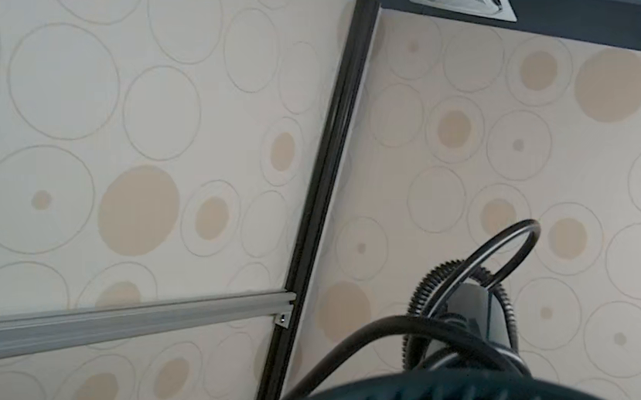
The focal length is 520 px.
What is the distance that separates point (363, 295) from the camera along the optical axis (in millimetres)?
905

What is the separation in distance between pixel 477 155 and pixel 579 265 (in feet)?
0.760

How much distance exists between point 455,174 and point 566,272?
233mm

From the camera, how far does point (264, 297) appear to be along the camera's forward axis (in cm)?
88.9

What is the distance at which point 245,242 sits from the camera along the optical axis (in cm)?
85.8

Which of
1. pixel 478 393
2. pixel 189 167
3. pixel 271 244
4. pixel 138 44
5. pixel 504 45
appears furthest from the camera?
pixel 271 244

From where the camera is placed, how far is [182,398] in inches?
32.62

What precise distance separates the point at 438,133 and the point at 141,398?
0.568m

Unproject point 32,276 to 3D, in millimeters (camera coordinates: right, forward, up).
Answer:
(-279, 616, -78)

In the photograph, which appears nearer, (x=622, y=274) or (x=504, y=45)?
(x=622, y=274)

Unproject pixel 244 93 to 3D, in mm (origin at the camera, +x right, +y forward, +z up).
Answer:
(-92, 784, 136)

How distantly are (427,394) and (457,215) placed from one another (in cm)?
77.5

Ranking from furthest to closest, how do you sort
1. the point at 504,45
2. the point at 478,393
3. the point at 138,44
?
the point at 504,45
the point at 138,44
the point at 478,393

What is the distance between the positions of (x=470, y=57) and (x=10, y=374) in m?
0.716

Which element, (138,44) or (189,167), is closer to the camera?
(138,44)

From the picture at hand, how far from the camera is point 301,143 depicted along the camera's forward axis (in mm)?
911

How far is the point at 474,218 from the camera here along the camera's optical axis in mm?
808

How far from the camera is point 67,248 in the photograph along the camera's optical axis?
2.093 ft

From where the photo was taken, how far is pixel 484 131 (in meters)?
0.813

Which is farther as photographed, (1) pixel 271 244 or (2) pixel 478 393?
(1) pixel 271 244

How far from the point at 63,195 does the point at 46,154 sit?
43 mm

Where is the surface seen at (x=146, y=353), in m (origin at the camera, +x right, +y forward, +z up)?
(-0.218, 0.758, -0.195)

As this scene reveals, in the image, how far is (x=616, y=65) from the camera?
70.8 centimetres
